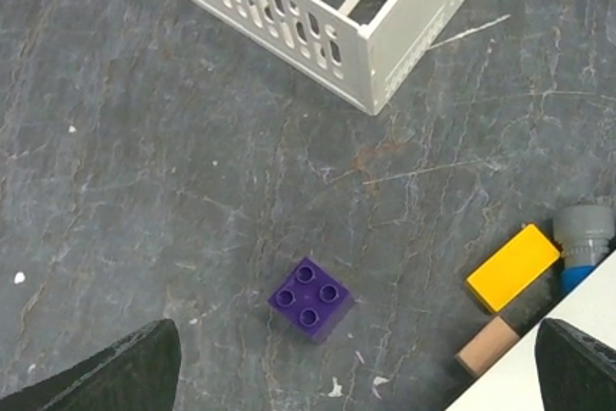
(1) If this camera image were flipped horizontally twice, which side of the yellow brick seen at column 521, row 260 would the small purple brick seen at column 315, row 301 be on: right or left?
Solution: left
(2) To guide a person at the camera from the small purple brick seen at column 315, row 301 to the yellow brick seen at column 521, row 260, do I say go right or left?
Solution: right
